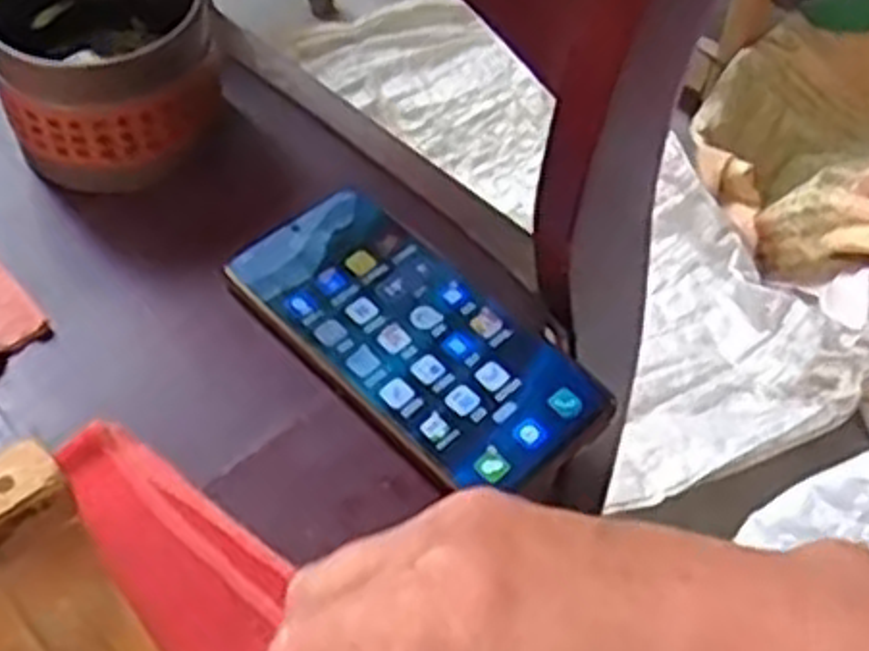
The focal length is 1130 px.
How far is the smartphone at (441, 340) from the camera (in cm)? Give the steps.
Edge pixels: (285, 222), (557, 463)
True size across the view ≈ 14.9 cm
Apparent size = √((557 − 285)² + (463 − 222)²) = 363 px
Distance from the camera = focal length × true size / apparent size = 1130 × 14.9 / 363 = 46.4 cm
